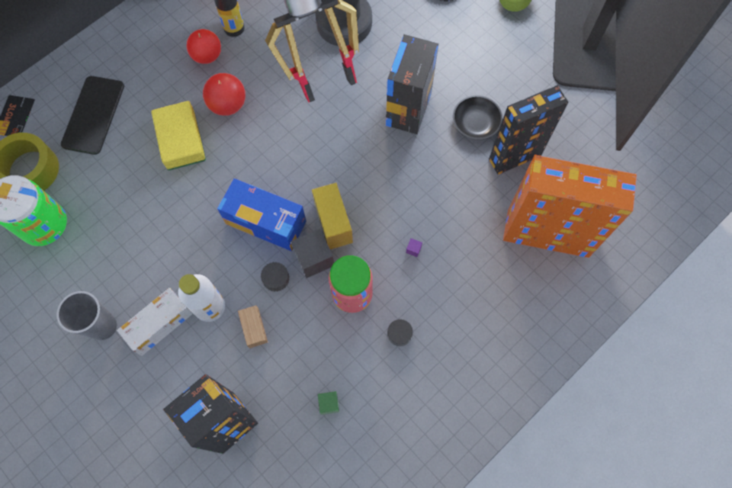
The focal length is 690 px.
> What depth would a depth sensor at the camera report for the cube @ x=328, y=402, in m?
About 1.10 m.
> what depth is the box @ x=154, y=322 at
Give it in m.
About 1.14 m.
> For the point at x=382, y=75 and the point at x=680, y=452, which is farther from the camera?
The point at x=680, y=452.
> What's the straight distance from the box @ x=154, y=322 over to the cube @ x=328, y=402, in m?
About 0.32 m.
